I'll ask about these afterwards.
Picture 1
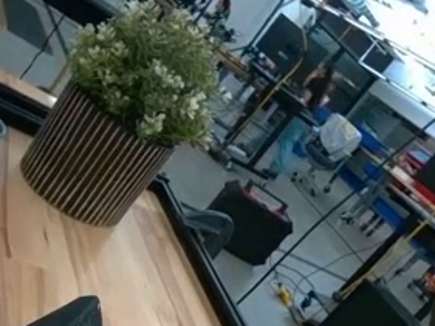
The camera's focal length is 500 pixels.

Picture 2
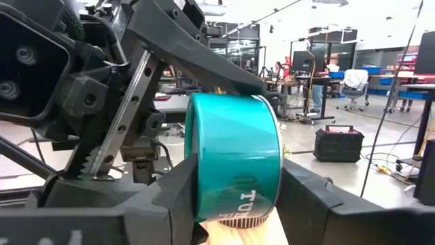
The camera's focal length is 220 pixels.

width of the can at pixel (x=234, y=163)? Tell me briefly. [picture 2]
3.3 cm wide.
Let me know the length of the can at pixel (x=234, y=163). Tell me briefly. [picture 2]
Maybe 5.3 cm.
